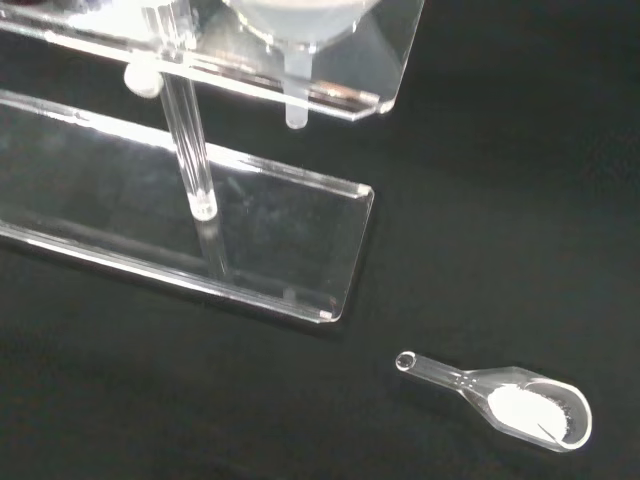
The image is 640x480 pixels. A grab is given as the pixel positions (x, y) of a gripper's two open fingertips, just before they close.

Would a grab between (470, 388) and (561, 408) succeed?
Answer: No

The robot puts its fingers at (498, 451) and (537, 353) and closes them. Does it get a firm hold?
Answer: Yes

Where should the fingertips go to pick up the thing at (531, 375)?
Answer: [[501, 451], [545, 356]]

